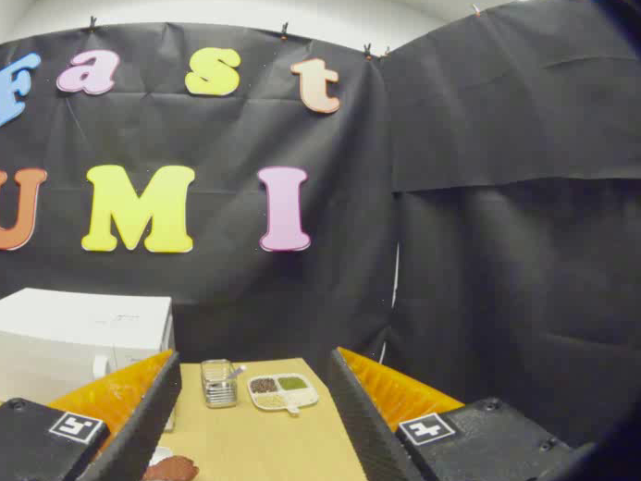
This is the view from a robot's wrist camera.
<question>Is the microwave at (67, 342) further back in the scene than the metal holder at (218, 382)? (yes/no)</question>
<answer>no</answer>
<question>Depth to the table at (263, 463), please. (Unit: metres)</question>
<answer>0.389m</answer>
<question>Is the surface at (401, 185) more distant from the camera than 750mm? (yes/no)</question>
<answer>yes</answer>
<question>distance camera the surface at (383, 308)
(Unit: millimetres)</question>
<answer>1068mm</answer>
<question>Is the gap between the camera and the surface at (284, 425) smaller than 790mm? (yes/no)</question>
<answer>yes</answer>
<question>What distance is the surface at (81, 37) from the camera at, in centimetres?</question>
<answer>60.0cm</answer>
